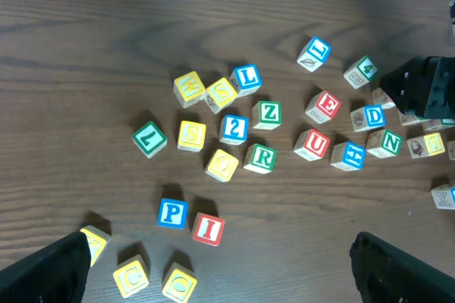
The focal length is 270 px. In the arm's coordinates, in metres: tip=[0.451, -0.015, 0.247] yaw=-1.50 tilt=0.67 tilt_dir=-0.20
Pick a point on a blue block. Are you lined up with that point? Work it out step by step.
Blue block: pixel (173, 207)
Where the gripper would land if it went straight down: (175, 217)
Offset right in the picture ≈ -0.002 m
Offset up in the picture ≈ 0.011 m
Picture right, in the arm's axes = (cos(yaw), sin(yaw)) = (cos(-1.50), sin(-1.50)) = (0.071, -0.997)
Picture up, in the arm's axes = (-sin(yaw), cos(yaw)) = (0.997, 0.071)
Move = offset right · picture right + offset up · picture up = -0.002 · (0.071, -0.997) + 0.011 · (0.997, 0.071) = (0.011, 0.003) m
Target = tip + move = (0.451, -0.015) + (0.011, 0.003) = (0.462, -0.012) m
Length of the move = √(0.011² + 0.003²) = 0.011 m
Lined up (within 0.02 m)? 0.011 < 0.02, so yes
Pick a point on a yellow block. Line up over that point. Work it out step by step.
Yellow block: pixel (130, 276)
Where the gripper would land if it went straight down: (175, 217)
Offset right in the picture ≈ -0.046 m
Offset up in the picture ≈ -0.062 m
Picture right, in the arm's axes = (cos(yaw), sin(yaw)) = (cos(-1.50), sin(-1.50)) = (0.071, -0.997)
Picture up, in the arm's axes = (-sin(yaw), cos(yaw)) = (0.997, 0.071)
Move = offset right · picture right + offset up · picture up = -0.046 · (0.071, -0.997) + (-0.062) · (0.997, 0.071) = (-0.065, 0.041) m
Target = tip + move = (0.451, -0.015) + (-0.065, 0.041) = (0.386, 0.026) m
Length of the move = √((-0.065)² + 0.041²) = 0.077 m
Already lined up (within 0.02 m)? 0.077 ≥ 0.02, so no
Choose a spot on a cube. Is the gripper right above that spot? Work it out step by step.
Cube: pixel (313, 55)
Where the gripper would land if it went straight down: (175, 217)
Offset right in the picture ≈ 0.182 m
Offset up in the picture ≈ 0.219 m
Picture right, in the arm's axes = (cos(yaw), sin(yaw)) = (cos(-1.50), sin(-1.50)) = (0.071, -0.997)
Picture up, in the arm's axes = (-sin(yaw), cos(yaw)) = (0.997, 0.071)
Move = offset right · picture right + offset up · picture up = 0.182 · (0.071, -0.997) + 0.219 · (0.997, 0.071) = (0.231, -0.166) m
Target = tip + move = (0.451, -0.015) + (0.231, -0.166) = (0.682, -0.181) m
Length of the move = √(0.231² + (-0.166)²) = 0.284 m
Lined up (within 0.02 m)? 0.284 ≥ 0.02, so no
